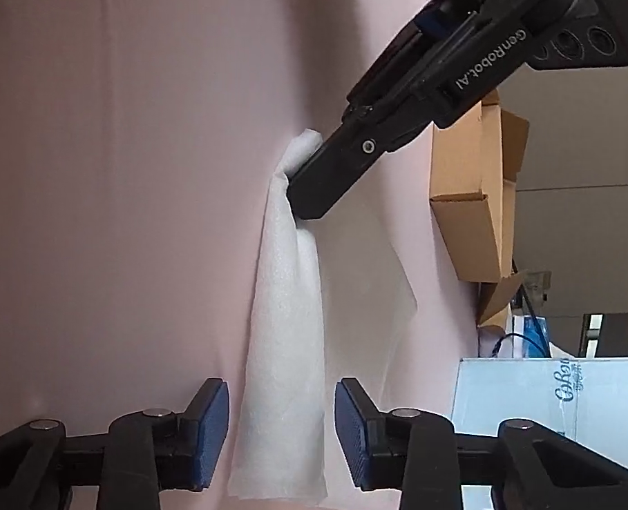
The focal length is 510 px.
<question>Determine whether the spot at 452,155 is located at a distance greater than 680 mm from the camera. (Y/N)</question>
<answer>N</answer>
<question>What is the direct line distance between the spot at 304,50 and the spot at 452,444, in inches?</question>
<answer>8.1 in</answer>
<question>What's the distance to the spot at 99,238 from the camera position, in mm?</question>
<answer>128 mm</answer>
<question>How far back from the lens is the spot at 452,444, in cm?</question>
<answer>8.7 cm</answer>
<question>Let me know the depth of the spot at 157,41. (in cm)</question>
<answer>14.9 cm</answer>
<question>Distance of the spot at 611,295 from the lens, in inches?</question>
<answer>107.2 in</answer>
